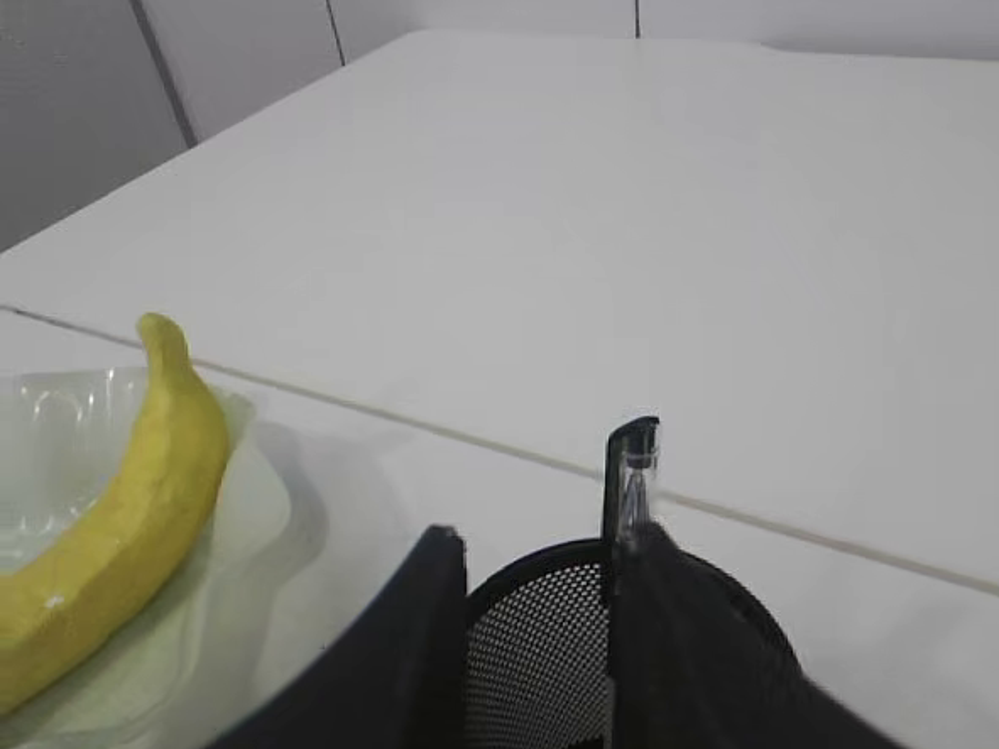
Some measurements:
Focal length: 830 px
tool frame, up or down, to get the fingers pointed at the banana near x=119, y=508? down
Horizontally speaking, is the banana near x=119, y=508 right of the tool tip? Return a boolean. false
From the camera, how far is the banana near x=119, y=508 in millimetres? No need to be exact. 327 mm
